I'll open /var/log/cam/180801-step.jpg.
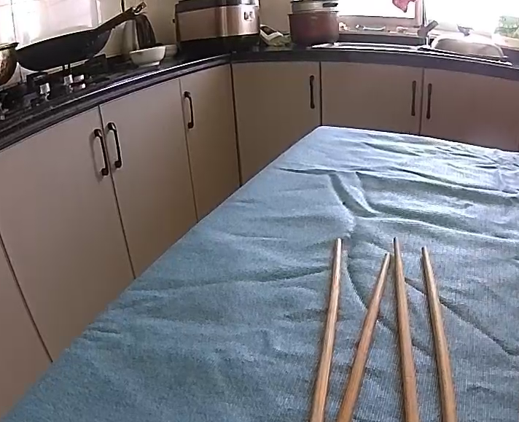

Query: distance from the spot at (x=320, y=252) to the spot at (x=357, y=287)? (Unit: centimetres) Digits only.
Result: 5.6
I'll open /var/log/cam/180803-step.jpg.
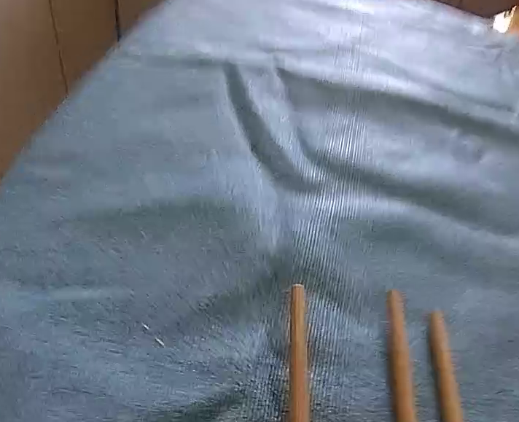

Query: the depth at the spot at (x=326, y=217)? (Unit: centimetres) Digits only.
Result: 19.2
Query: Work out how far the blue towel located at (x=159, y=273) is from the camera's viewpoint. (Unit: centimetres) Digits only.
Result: 16.7
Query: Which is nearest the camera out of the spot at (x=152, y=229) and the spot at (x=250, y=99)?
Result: spot at (x=152, y=229)
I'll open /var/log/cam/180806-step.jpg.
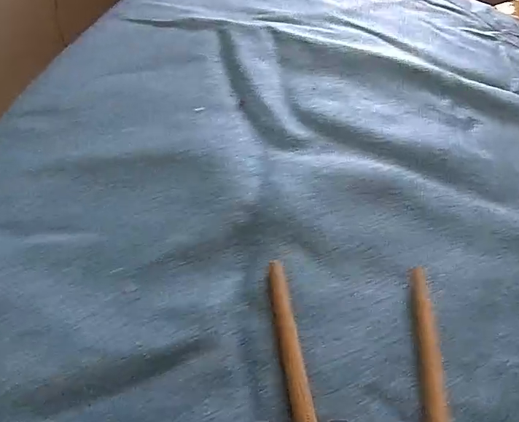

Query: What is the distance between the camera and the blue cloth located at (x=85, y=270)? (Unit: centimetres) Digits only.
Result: 14.9
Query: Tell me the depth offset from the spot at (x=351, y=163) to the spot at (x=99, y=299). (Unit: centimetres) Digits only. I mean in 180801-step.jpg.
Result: 59.8
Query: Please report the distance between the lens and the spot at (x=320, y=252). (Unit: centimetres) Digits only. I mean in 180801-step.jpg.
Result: 36.1
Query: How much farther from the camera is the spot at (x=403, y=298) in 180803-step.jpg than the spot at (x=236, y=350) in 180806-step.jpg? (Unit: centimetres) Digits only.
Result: 3.1
